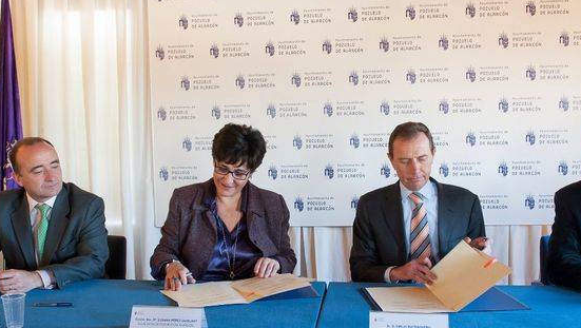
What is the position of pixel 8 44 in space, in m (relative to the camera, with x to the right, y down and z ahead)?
(-2.12, -0.90, 4.27)

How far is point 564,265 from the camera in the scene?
7.39ft

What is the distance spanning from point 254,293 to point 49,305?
2.48ft

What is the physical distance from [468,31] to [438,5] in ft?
0.94

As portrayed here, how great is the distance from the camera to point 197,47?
14.0 feet

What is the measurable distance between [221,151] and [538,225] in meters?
2.67

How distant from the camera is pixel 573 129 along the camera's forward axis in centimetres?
396

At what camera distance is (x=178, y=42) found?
429cm

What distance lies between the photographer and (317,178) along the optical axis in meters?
4.22

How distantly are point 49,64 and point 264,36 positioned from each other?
5.69 ft

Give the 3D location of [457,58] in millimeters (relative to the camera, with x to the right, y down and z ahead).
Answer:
(1207, -764, 4025)

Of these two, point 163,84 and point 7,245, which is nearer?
point 7,245

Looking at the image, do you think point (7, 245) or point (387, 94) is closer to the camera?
point (7, 245)

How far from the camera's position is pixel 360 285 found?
2351 millimetres

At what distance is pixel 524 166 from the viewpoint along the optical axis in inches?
158

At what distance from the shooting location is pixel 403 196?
272cm

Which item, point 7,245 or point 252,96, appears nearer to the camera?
point 7,245

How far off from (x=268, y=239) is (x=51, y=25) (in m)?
2.92

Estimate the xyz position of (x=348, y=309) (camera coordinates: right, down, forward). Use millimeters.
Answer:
(205, 514, 1970)

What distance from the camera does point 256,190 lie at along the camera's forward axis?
2.79 meters

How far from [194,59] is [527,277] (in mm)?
3035
